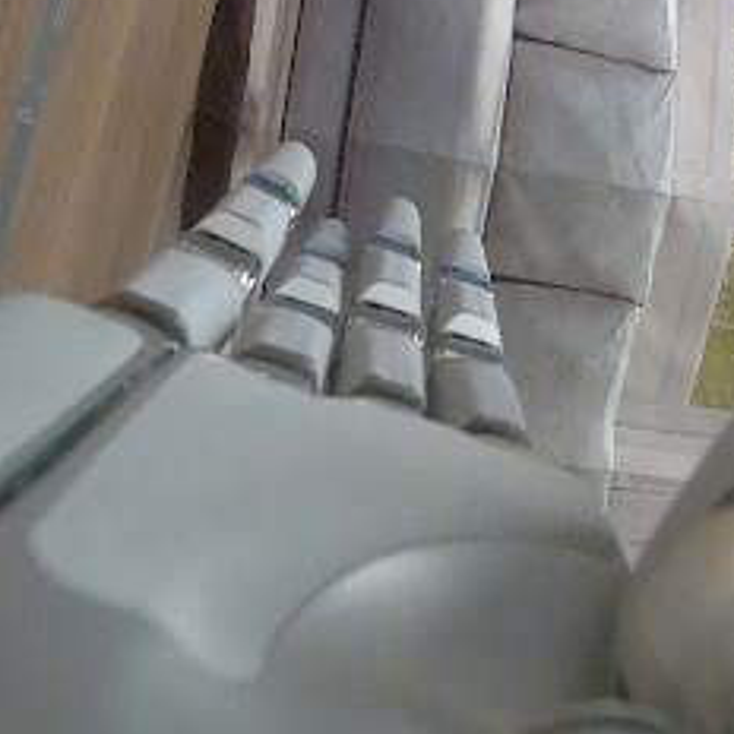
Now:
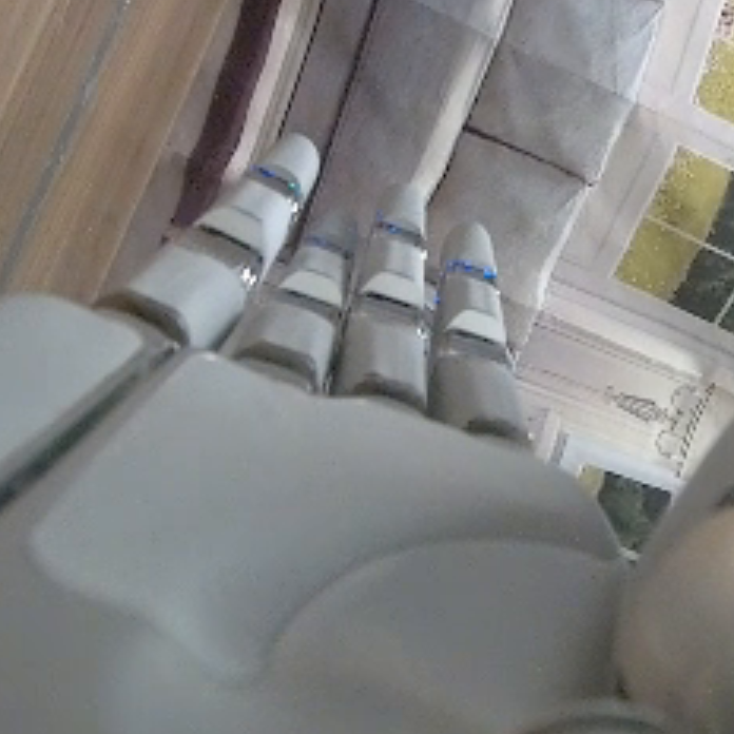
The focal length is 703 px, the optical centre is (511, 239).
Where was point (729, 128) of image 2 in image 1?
out of view
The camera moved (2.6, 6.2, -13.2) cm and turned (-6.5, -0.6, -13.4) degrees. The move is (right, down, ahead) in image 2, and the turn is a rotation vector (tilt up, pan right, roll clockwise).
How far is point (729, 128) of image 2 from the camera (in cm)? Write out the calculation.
Same point in image 1: out of view, so can't triangulate
Estimated depth ~ 74.5 cm
